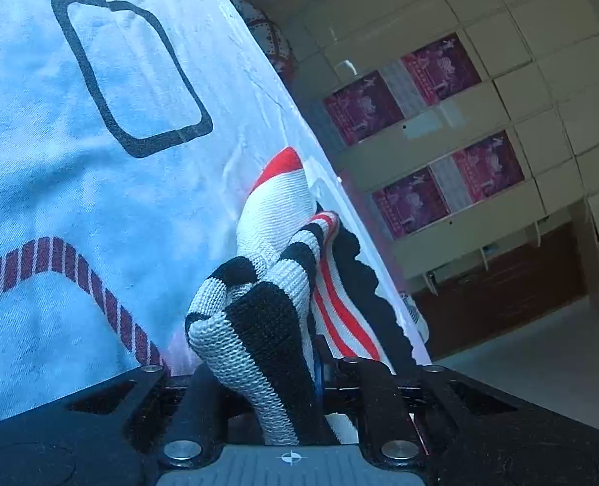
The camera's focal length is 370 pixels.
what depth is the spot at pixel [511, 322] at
Estimated at 320.3 centimetres.
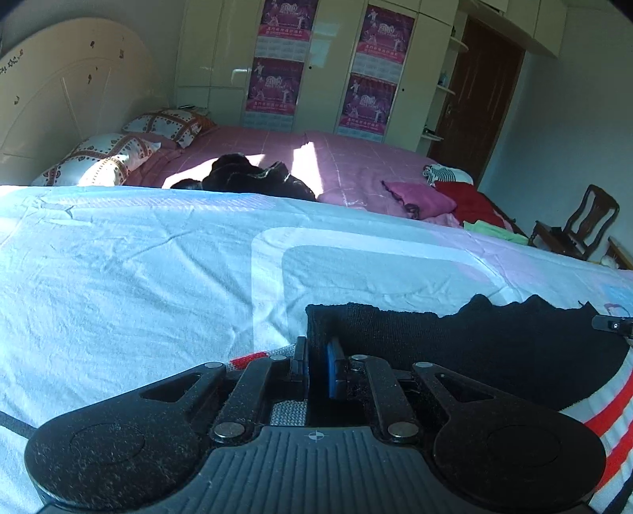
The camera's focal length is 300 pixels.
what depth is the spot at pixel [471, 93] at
Estimated at 238.2 centimetres.
